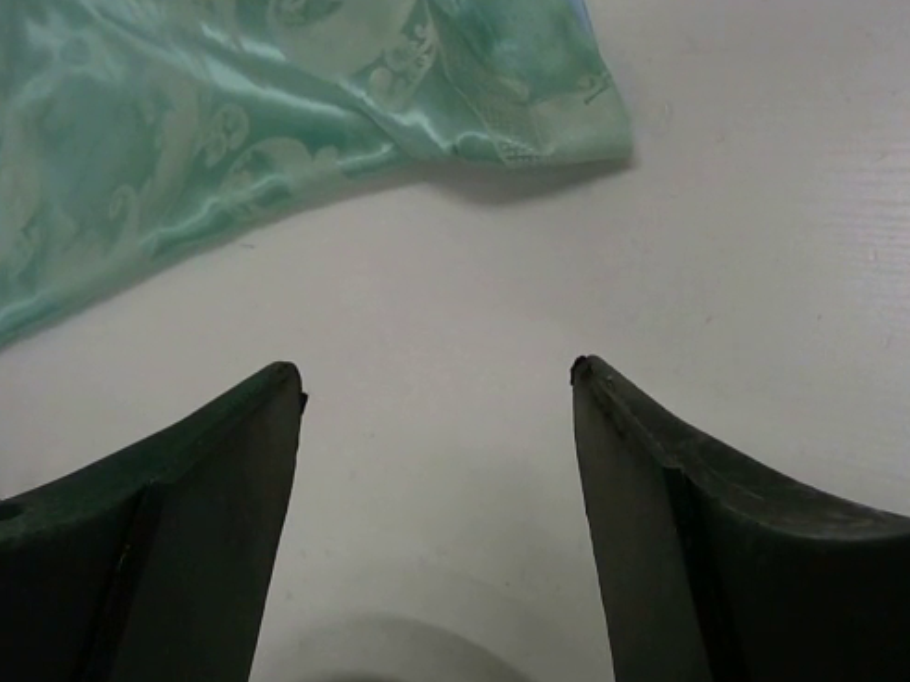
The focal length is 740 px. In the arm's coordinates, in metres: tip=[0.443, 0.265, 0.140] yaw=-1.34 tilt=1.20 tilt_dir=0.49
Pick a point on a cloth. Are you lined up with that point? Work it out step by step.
Cloth: pixel (217, 26)
Spot straight below the gripper: (617, 406)
Gap right in the picture ~ -0.163 m
Gap up in the picture ~ 0.174 m
Picture right, in the arm's axes = (cos(yaw), sin(yaw)) = (cos(-1.34), sin(-1.34)) = (0.229, -0.973)
Picture up, in the arm's axes = (-sin(yaw), cos(yaw)) = (0.973, 0.229)
Move = gap right * picture right + gap up * picture up = -0.163 * (0.229, -0.973) + 0.174 * (0.973, 0.229) = (0.132, 0.198) m
New position = tip + move = (0.443, 0.265) + (0.132, 0.198) = (0.575, 0.463) m
Length of the move = sqrt(0.132**2 + 0.198**2) = 0.238 m
Lined up (within 0.02 m)? 0.238 >= 0.02, so no
